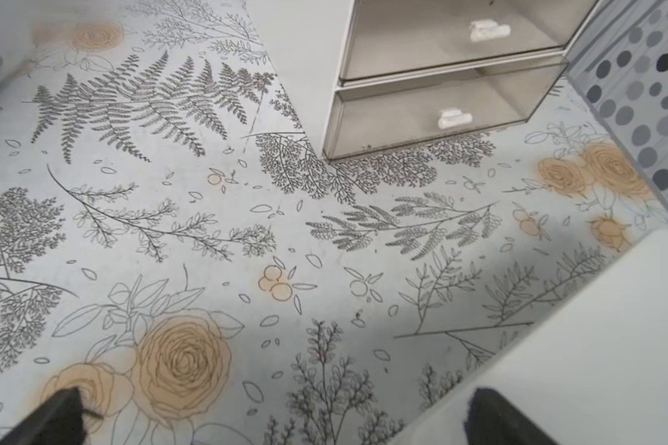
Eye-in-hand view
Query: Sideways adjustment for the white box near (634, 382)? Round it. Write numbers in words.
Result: right: eleven centimetres
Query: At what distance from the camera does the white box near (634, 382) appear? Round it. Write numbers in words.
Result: twelve centimetres
